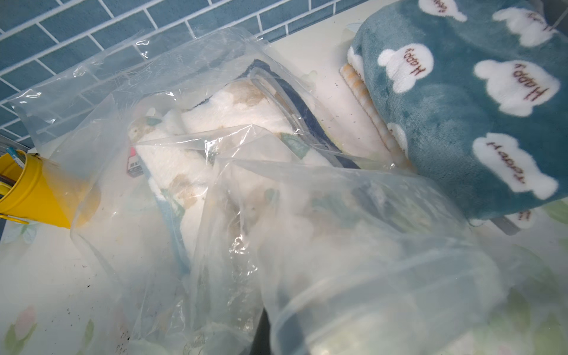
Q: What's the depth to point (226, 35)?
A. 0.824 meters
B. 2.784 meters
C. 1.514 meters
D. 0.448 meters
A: D. 0.448 meters
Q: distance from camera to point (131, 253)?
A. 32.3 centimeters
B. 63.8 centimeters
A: A. 32.3 centimeters
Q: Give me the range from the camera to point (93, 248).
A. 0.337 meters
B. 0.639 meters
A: A. 0.337 meters
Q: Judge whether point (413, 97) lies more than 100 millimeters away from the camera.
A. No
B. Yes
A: B. Yes
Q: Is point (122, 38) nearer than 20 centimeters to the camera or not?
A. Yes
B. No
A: B. No
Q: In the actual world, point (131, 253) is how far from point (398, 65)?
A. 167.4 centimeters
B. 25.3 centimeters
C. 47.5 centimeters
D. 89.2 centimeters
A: C. 47.5 centimeters
